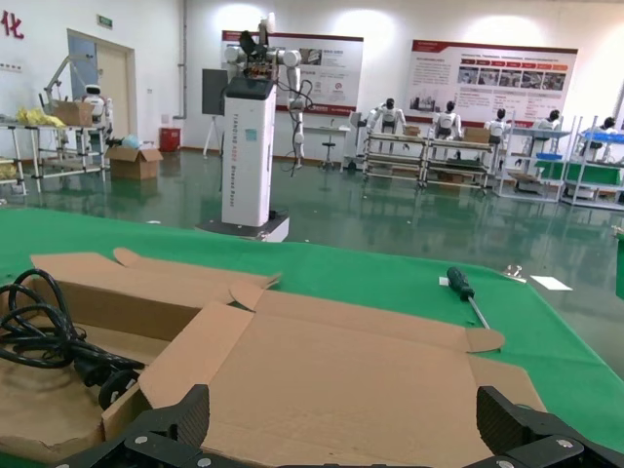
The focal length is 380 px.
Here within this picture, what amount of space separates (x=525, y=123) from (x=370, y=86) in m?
2.577

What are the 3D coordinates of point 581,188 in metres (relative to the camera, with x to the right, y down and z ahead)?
(4.077, -0.726, 5.761)

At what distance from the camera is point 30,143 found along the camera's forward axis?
4.562 m

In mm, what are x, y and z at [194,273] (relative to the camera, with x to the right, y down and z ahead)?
(-202, 63, 645)

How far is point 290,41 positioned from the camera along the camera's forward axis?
646.8 centimetres

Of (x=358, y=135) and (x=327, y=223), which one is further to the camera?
(x=358, y=135)

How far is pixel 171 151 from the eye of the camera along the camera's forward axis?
703.7 cm

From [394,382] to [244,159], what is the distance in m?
2.323

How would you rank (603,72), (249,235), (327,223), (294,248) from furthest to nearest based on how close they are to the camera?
1. (603,72)
2. (327,223)
3. (249,235)
4. (294,248)

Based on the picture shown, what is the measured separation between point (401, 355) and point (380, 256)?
0.424 meters

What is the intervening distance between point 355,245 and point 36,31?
500.7 cm

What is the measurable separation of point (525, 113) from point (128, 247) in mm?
6806

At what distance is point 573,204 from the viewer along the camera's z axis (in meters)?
5.671

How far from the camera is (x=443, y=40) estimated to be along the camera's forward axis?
238.68 inches

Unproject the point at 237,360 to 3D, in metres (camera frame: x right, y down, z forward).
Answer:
(-0.070, 0.114, 0.350)

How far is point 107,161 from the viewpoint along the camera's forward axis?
5.194m

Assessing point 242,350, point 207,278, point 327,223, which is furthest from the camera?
point 327,223

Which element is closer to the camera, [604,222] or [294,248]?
[294,248]

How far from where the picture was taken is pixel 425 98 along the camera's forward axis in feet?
20.699

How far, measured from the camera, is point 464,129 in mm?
6260

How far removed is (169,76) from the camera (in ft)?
22.505

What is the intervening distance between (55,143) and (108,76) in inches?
63.13

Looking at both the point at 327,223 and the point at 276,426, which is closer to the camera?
the point at 276,426
